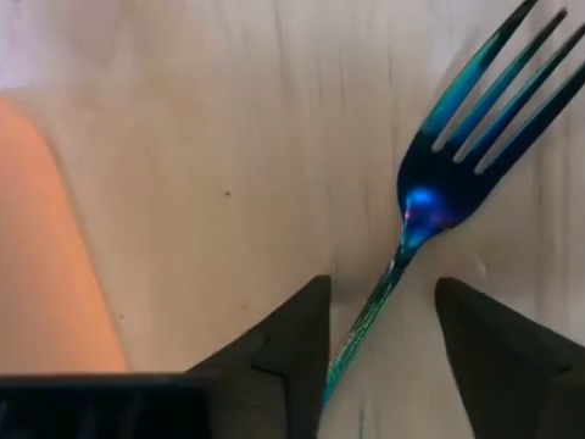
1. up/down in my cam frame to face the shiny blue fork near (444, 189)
up
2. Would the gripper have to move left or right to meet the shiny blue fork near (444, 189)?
right
